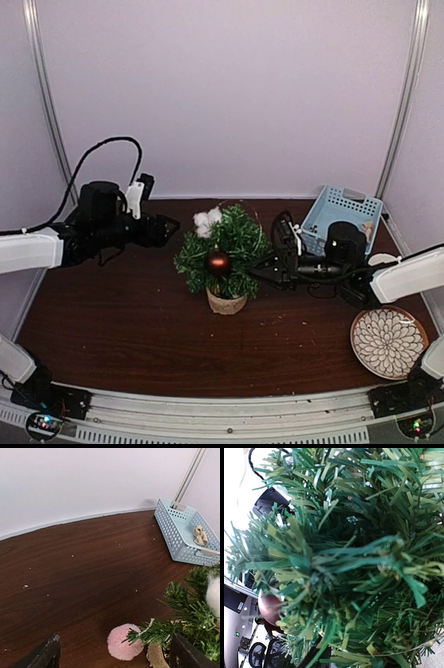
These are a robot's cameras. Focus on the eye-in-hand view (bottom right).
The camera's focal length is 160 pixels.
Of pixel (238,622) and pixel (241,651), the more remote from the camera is pixel (238,622).
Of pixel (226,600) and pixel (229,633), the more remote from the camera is pixel (229,633).
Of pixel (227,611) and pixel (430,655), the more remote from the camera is pixel (227,611).
